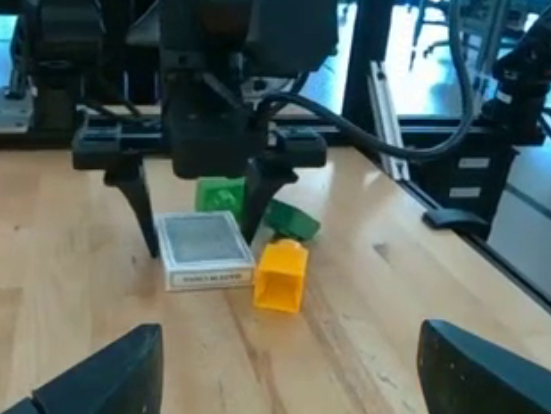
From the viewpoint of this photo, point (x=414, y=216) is 0.569m away.
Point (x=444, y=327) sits 0.101m from the camera.
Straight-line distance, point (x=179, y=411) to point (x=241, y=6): 0.222m.
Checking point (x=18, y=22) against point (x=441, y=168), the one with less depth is point (x=18, y=22).
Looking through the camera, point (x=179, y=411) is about 0.303m away.
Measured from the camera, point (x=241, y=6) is 0.319m away.
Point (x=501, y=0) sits 3.979m from the camera.
